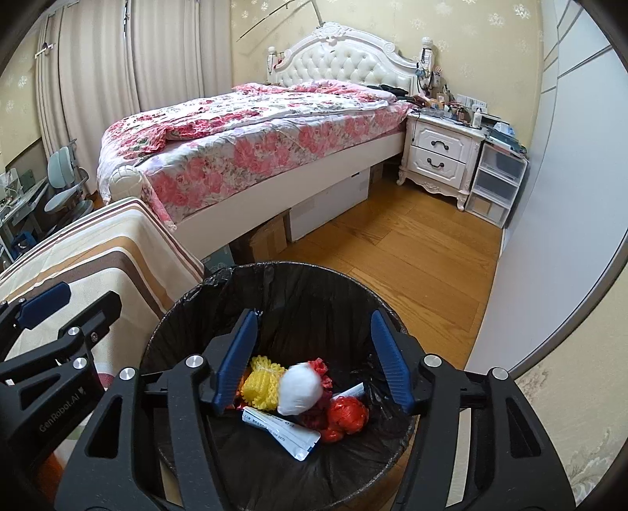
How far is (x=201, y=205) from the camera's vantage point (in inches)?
26.14

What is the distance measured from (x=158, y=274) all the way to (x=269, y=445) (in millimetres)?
269

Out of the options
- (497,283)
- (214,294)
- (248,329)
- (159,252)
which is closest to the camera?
(248,329)

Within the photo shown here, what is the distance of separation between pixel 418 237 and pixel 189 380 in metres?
1.30

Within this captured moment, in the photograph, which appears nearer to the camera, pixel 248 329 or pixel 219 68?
pixel 248 329

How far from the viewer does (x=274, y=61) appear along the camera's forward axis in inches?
84.14

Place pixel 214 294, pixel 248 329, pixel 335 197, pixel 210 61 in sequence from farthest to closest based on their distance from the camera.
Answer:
1. pixel 210 61
2. pixel 335 197
3. pixel 214 294
4. pixel 248 329

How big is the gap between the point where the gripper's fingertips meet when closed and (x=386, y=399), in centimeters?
14.4

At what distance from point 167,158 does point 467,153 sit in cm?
154.3

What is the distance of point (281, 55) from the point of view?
2050 millimetres

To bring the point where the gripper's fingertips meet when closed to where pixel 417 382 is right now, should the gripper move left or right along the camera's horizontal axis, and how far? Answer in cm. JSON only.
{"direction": "right", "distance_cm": 3.2}

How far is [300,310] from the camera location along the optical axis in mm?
283

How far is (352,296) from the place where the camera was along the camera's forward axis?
261 mm

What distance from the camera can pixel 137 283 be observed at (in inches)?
8.80

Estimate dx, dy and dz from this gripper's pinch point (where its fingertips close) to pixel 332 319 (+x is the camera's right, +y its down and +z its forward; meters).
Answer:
(0.020, 0.040, 0.146)

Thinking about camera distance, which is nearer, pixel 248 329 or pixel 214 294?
pixel 248 329

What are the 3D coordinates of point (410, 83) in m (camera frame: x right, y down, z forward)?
(0.754, -1.341, 1.447)

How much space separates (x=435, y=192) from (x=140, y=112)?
9.781 ft

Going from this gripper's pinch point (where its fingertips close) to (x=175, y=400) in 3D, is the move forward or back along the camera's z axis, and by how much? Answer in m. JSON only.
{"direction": "back", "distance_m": 0.079}

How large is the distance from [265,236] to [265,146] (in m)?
0.38

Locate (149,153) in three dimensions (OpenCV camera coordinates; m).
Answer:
(-0.461, -0.277, 0.515)

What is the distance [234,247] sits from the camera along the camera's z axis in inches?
37.00

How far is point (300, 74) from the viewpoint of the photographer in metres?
2.00

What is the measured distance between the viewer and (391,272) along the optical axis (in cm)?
103.0

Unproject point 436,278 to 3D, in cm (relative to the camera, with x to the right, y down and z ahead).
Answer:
(54.9, 11.0, 99.5)

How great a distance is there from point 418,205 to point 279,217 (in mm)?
951
